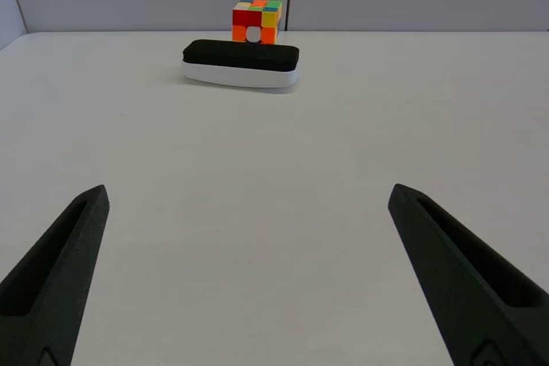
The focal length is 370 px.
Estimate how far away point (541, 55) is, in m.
0.490
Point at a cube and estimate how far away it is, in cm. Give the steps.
Location: (262, 26)
Edge pixels: (232, 20), (278, 22)
Span in pixels = sqrt((278 - 232)**2 + (22 - 20)**2) = 46 px
True span ~ 5.8 cm
Depth = focal length * true span / span in pixels = 370 * 5.8 / 46 = 46.7 cm
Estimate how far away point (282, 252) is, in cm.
23.2
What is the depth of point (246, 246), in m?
0.235
